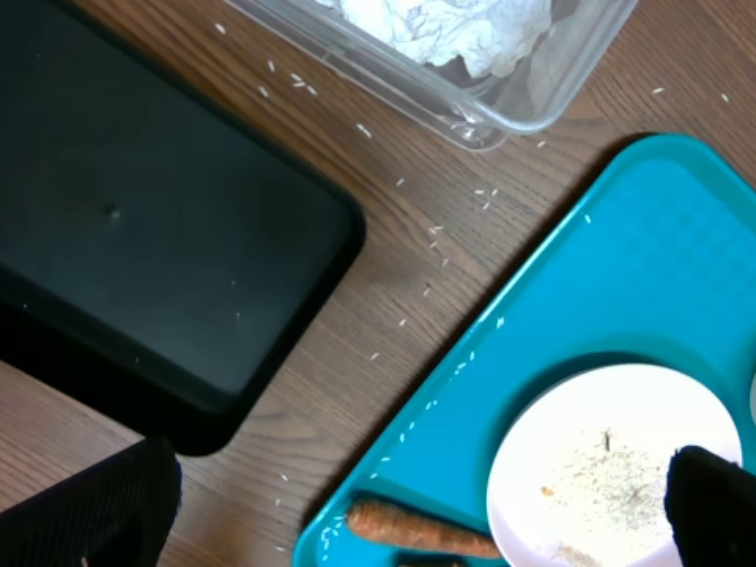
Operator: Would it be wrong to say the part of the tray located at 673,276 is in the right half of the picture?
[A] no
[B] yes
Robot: [A] no
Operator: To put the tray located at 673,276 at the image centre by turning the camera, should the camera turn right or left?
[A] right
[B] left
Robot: [A] right
